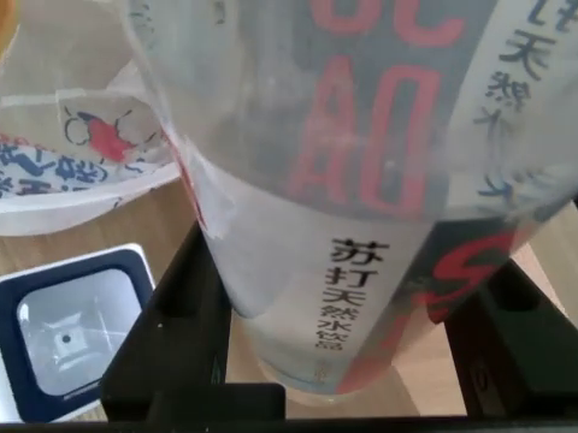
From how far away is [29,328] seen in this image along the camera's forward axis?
0.253 meters

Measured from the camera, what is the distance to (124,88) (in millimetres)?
406

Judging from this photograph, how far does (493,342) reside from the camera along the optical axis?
0.077m

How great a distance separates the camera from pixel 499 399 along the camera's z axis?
0.075 meters

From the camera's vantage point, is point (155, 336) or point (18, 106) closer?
point (155, 336)

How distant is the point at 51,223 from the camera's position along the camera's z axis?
264 mm

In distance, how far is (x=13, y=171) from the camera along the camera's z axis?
12.28 inches

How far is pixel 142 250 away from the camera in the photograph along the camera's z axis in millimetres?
323

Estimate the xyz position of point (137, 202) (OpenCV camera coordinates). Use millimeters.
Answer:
(-138, -13, 361)

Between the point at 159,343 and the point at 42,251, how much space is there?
28.4 cm

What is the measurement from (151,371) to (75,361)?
9.46 inches

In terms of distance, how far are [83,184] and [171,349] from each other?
0.316 metres

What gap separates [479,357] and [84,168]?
355mm

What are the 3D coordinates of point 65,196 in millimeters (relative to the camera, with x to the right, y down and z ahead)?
(-143, -13, 253)

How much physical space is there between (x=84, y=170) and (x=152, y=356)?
32.4 centimetres

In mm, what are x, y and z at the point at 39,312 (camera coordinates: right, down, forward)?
(-163, 63, 258)

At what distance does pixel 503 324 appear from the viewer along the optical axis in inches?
3.02

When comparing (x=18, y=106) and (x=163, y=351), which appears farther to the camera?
(x=18, y=106)

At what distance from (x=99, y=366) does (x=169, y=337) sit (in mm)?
242

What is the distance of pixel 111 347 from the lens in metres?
0.284
